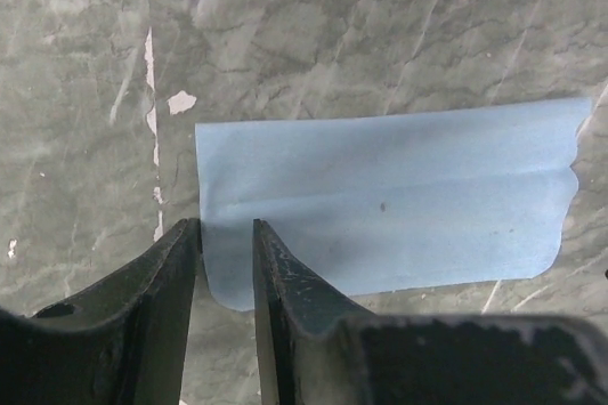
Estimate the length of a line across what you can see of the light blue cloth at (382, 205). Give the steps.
True span ≈ 14.0 cm
Opposite edges: (202, 218), (574, 192)
Span in pixels = √((574 − 202)² + (218 − 192)²) = 373 px
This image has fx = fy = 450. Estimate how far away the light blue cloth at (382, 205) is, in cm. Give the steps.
Distance from the camera = focal length × true span / span in pixels = 450 × 14.0 / 373 = 16.9 cm
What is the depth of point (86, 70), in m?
0.135
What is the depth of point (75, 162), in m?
0.142
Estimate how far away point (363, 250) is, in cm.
16.3
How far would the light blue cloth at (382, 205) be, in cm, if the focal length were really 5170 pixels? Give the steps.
Distance from the camera = focal length × true span / span in pixels = 5170 × 14.0 / 373 = 194.0 cm
